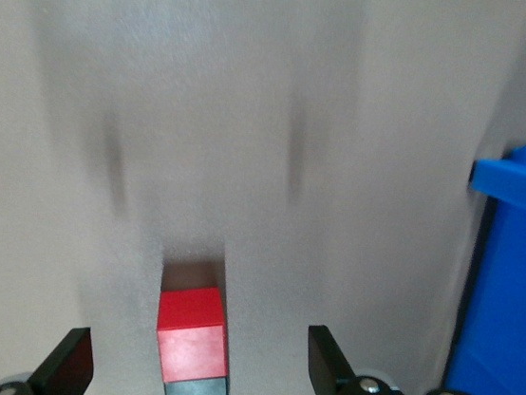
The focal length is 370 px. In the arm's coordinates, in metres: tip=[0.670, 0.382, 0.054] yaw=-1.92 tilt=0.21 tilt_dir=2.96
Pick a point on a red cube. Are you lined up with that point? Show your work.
Red cube: pixel (192, 333)
Going straight down, the gripper lands at: (201, 270)
Offset right in the image ≈ -0.004 m
Offset up in the image ≈ -0.015 m
Image right, in the arm's axes = (cos(yaw), sin(yaw)) = (cos(-1.92), sin(-1.92)) = (-0.342, -0.940)
Image up, in the arm's axes = (-sin(yaw), cos(yaw)) = (0.940, -0.342)
Move = offset right · image right + offset up · image up = -0.004 · (-0.342, -0.940) + (-0.015) · (0.940, -0.342) = (-0.013, 0.009) m
Goal = tip + move = (0.670, 0.382) + (-0.013, 0.009) = (0.657, 0.391) m
Distance to move = √((-0.013)² + 0.009²) = 0.016 m
Lined up (within 0.02 m)? 0.016 < 0.02, so yes
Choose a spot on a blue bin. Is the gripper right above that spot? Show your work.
Blue bin: pixel (496, 292)
Going straight down, the gripper lands at: (201, 270)
Offset right in the image ≈ 0.168 m
Offset up in the image ≈ -0.010 m
Image right, in the arm's axes = (cos(yaw), sin(yaw)) = (cos(-1.92), sin(-1.92)) = (-0.342, -0.940)
Image up, in the arm's axes = (-sin(yaw), cos(yaw)) = (0.940, -0.342)
Move = offset right · image right + offset up · image up = 0.168 · (-0.342, -0.940) + (-0.010) · (0.940, -0.342) = (-0.067, -0.154) m
Goal = tip + move = (0.670, 0.382) + (-0.067, -0.154) = (0.603, 0.228) m
Distance to move = √((-0.067)² + (-0.154)²) = 0.168 m
Lined up (within 0.02 m)? 0.168 ≥ 0.02, so no
